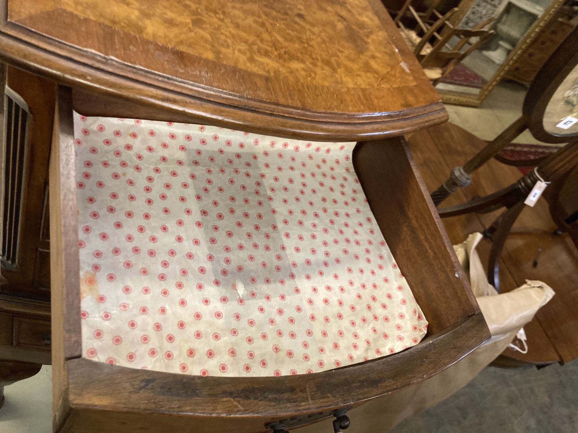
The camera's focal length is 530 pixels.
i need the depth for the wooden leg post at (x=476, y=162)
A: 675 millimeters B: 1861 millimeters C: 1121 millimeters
C
